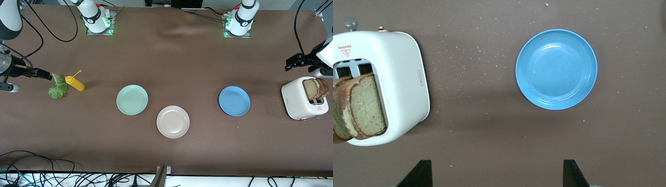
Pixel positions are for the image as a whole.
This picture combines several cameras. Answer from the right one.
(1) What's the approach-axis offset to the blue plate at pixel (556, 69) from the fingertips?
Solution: 400 millimeters
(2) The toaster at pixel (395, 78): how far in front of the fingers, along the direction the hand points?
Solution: 265 millimeters
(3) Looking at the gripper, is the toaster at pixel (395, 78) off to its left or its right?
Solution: left
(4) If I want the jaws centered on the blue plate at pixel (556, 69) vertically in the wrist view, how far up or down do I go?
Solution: 54 millimeters up
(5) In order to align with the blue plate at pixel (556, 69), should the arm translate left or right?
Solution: right
